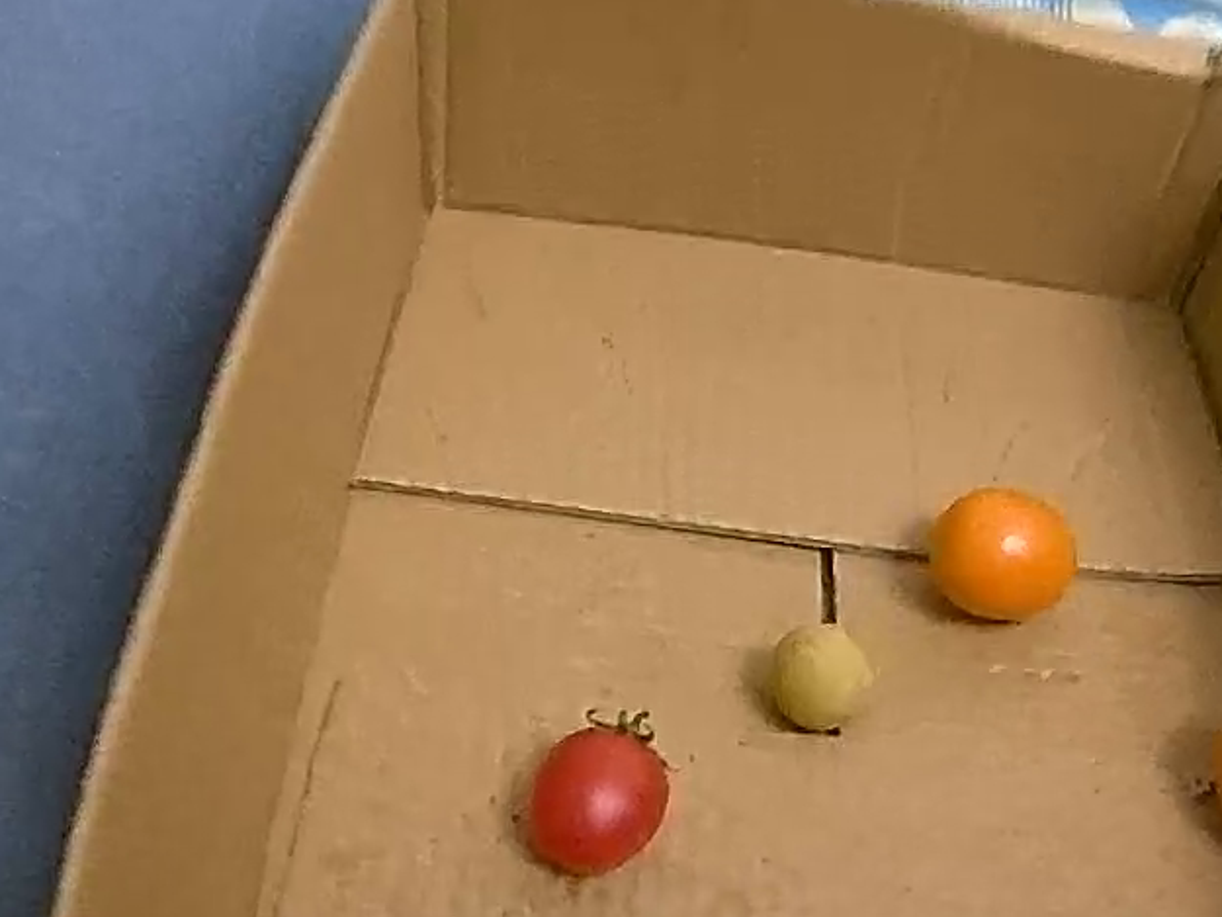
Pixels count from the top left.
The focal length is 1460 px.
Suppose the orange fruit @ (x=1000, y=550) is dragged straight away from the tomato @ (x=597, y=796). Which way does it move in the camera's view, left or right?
right
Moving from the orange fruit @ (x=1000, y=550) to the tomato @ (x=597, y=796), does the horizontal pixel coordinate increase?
no
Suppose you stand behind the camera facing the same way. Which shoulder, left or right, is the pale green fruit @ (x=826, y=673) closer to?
right
